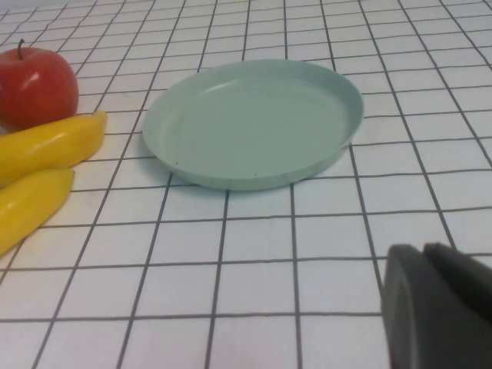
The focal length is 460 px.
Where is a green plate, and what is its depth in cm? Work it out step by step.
Location: (257, 124)
Endpoints: (144, 124), (359, 124)
Apparent size = 359 - 144 = 215 px
Physical size ~ 18.7 cm
Distance from the camera = focal length * physical size / apparent size = 460 * 18.7 / 215 = 40.0 cm
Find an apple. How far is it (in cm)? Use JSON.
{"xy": [38, 81], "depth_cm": 41.6}
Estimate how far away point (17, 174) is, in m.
0.373
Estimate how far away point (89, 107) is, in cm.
50.0
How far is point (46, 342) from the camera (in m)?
0.275
